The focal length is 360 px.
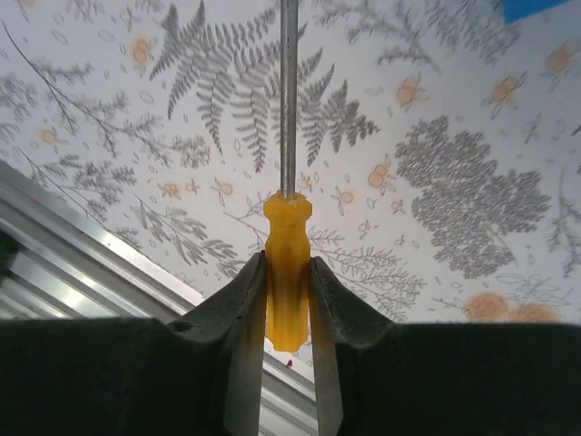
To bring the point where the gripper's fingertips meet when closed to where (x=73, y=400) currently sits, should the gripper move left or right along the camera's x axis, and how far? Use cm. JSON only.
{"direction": "left", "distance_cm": 1.7}

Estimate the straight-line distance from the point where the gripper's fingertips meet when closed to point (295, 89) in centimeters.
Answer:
6.9

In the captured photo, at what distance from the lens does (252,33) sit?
230 millimetres

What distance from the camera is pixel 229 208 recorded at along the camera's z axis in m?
0.271

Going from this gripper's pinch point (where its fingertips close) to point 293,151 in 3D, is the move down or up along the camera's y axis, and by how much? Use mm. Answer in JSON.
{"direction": "up", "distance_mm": 42}

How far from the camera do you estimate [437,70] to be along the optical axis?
231 millimetres

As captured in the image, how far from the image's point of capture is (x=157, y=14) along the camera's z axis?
230 mm

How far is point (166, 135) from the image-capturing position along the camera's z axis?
25.6 cm

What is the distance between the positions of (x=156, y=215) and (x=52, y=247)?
9.9 centimetres

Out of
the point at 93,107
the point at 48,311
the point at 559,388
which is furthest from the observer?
the point at 48,311

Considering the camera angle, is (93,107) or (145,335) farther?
(93,107)

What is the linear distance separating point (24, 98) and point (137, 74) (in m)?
0.087

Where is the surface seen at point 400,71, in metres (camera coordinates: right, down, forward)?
(0.071, -0.095, 0.232)

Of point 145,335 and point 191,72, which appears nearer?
point 145,335

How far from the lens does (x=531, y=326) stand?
0.034 m

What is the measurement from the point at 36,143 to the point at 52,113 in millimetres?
27

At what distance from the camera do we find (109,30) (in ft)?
0.771

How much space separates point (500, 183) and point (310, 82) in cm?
15.2

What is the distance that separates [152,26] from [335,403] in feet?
0.829

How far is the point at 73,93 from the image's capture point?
9.84 inches

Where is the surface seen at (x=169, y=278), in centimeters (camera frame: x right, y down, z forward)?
(-10.2, 5.1, 29.4)

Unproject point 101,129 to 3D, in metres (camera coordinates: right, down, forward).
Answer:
(-0.139, -0.063, 0.257)

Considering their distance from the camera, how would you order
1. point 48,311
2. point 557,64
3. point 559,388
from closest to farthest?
point 559,388 < point 557,64 < point 48,311

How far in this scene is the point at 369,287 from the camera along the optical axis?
285 millimetres

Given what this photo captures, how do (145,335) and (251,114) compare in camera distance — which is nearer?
(145,335)

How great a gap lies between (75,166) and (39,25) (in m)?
0.095

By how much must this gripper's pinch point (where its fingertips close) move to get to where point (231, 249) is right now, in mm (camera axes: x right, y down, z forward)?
(-46, 7, 133)
